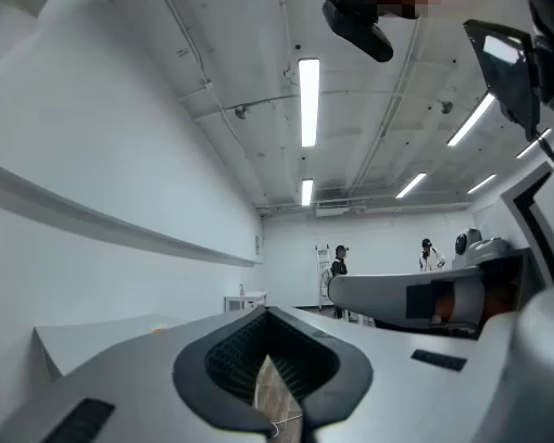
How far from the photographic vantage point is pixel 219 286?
245.0 centimetres

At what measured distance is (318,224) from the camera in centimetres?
495.9

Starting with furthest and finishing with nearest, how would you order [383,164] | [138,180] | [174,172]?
[383,164] > [174,172] > [138,180]

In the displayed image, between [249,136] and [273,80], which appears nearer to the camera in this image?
[273,80]

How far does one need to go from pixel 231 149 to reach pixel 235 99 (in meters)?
0.868

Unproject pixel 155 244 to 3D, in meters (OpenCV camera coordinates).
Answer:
(-1.193, 0.224, 1.366)

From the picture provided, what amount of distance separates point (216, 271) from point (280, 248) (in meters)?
2.674

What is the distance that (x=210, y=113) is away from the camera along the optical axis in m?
1.832

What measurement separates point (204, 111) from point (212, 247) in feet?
6.076

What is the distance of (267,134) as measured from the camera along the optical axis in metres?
2.581

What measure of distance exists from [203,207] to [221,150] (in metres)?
1.144

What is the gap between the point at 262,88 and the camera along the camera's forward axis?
174.0 centimetres

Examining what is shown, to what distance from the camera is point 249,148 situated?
281.9 cm

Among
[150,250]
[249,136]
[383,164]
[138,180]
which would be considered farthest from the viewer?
[383,164]

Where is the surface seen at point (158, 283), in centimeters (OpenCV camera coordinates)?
(-115.5, 60.7, 130.0)

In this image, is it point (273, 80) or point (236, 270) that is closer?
point (273, 80)

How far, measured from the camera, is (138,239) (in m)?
1.167

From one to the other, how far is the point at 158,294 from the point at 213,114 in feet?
7.244

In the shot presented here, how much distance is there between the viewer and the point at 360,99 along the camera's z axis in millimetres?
2064

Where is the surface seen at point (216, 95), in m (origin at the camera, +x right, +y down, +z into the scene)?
(-0.735, -1.623, 1.714)

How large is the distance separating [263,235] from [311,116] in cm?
378.4

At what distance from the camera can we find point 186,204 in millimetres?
1683

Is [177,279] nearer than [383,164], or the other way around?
[177,279]
